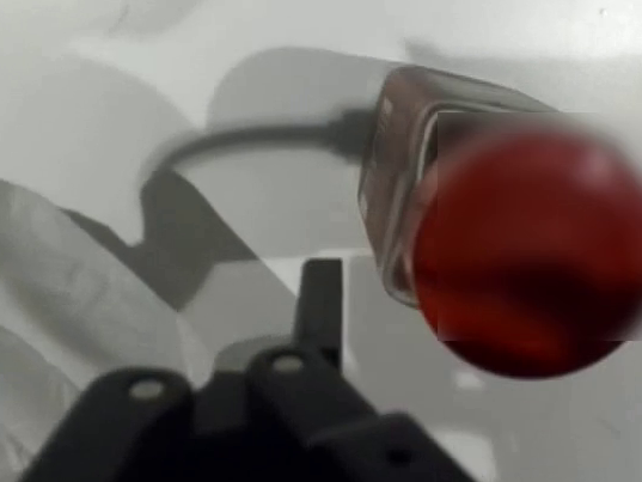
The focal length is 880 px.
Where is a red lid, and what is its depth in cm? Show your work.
Pixel: (536, 256)
Edge pixels: (517, 129), (556, 374)
Span in pixels = sqrt((556 - 517)**2 + (374 - 129)**2) = 248 px
True span ~ 4.3 cm
Depth = focal length * true span / span in pixels = 880 * 4.3 / 248 = 15.3 cm
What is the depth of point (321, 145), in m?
0.249
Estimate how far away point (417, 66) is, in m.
0.244
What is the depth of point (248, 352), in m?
0.264
